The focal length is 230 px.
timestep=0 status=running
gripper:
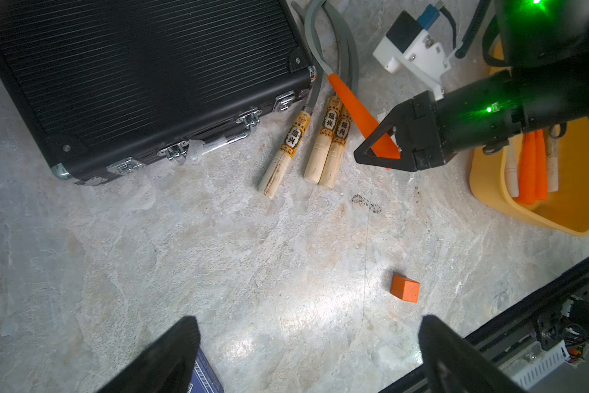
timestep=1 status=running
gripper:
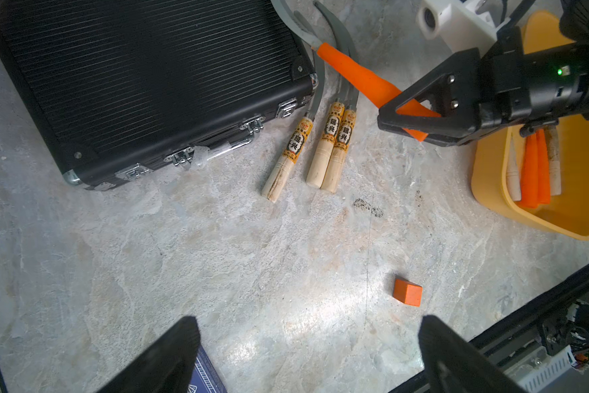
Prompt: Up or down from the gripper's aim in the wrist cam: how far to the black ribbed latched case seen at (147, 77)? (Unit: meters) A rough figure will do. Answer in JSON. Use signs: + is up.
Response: {"up_m": 0.09}

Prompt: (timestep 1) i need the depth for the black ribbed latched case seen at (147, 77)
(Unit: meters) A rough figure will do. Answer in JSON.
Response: {"answer_m": 0.24}

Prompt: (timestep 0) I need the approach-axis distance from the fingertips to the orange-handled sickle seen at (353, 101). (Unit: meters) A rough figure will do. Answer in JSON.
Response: {"answer_m": 0.25}

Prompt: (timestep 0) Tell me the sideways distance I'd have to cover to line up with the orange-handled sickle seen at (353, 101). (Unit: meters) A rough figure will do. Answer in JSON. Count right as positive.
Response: {"right_m": 0.06}

